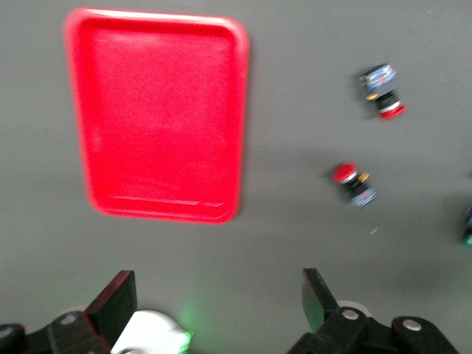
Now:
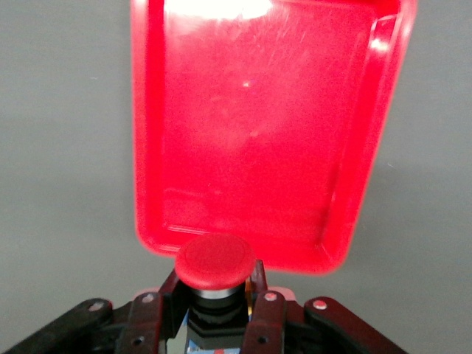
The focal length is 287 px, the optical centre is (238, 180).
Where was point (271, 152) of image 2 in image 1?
[175, 138]
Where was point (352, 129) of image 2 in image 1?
[226, 119]
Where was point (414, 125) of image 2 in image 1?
[268, 114]
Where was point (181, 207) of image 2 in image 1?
[119, 181]
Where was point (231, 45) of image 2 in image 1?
[138, 66]
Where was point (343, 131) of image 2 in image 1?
[221, 121]
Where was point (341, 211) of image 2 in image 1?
[226, 176]
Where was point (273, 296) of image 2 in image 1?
on the gripper
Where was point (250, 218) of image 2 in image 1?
[168, 186]
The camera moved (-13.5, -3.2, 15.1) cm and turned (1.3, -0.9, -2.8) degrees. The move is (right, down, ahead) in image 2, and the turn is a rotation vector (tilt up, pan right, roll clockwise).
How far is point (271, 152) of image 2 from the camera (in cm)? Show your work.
Same point in image 1: (175, 138)
Lens distortion: small
With the camera's turn undone = (175, 138) rotated by (-1.3, 0.9, 2.8) degrees = (182, 142)
Disparity in x = 182 - 271 = -89 px
Pixels from centre = 182 - 238 = -56 px
Depth = (focal length * move right - pixels from centre * move ahead) / disparity = (287 * (-13.5) - (-56) * 15.1) / (-89) = (-3874.5 - (-845.6)) / (-89) = -3028.9 / (-89) = 34.0 cm
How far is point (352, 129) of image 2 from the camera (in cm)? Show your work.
Same point in image 1: (226, 119)
Lens distortion: small
With the camera's turn undone = (226, 119) rotated by (-1.3, 0.9, 2.8) degrees = (233, 125)
Disparity in x = 233 - 352 = -119 px
Pixels from centre = 233 - 238 = -5 px
Depth = (focal length * move right - pixels from centre * move ahead) / disparity = (287 * (-13.5) - (-5) * 15.1) / (-119) = (-3874.5 - (-75.5)) / (-119) = -3799 / (-119) = 31.9 cm
